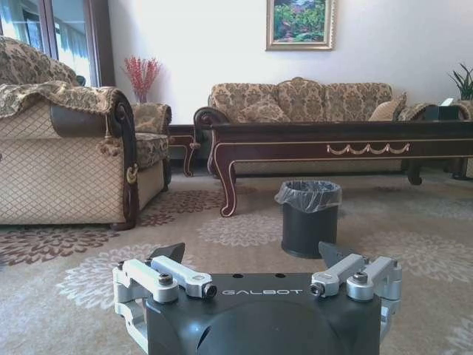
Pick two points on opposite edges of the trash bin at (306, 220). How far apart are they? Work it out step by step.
Physical size ~ 20.1 cm
Opposite edges: (283, 220), (337, 220)
Apparent size = 337 - 283 = 54 px
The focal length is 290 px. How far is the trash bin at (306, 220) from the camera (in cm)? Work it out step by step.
Depth = focal length * physical size / apparent size = 290 * 20.1 / 54 = 107.9 cm
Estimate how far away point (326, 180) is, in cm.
257.3
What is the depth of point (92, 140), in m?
1.28
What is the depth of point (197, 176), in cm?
287.3
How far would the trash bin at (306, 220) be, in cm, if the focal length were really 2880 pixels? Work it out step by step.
Depth = focal length * physical size / apparent size = 2880 * 20.1 / 54 = 1072.0 cm
